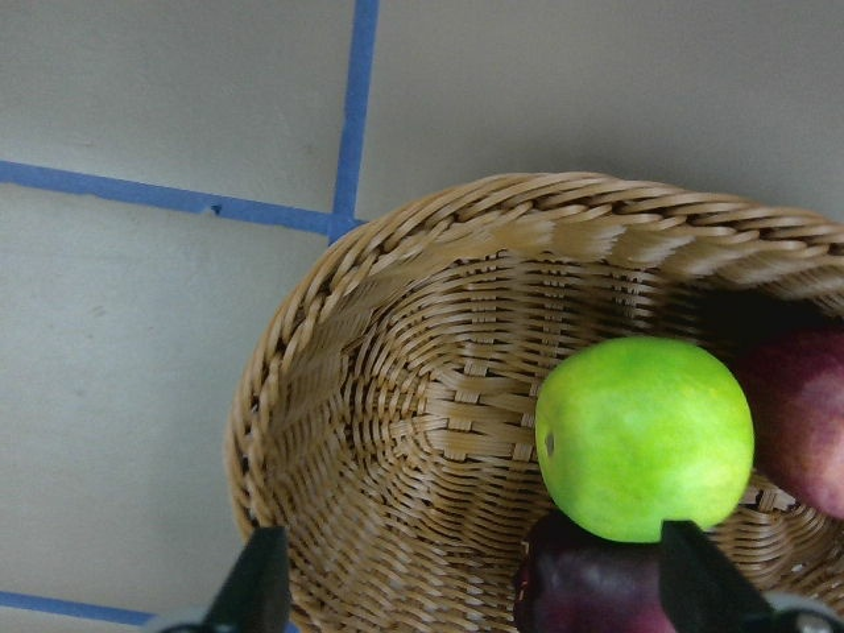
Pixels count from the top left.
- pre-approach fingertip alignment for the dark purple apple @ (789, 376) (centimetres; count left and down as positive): (-13.5, -2.4)
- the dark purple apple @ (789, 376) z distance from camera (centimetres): 24.6
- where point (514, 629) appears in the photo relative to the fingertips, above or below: below
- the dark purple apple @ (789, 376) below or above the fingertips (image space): above
